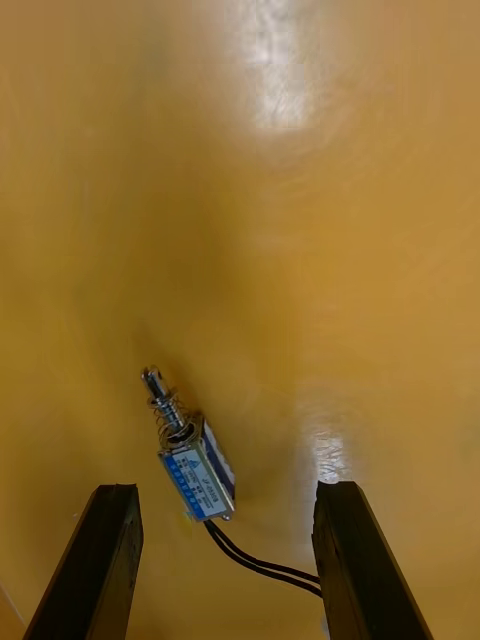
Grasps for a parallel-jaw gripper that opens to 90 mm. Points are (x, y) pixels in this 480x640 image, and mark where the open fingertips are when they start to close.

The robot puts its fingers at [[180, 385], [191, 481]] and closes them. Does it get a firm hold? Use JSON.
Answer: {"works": false, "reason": "too_narrow"}

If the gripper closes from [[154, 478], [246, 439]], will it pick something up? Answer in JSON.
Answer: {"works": true}

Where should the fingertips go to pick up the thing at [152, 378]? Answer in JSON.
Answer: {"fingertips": [[133, 456], [240, 415]]}

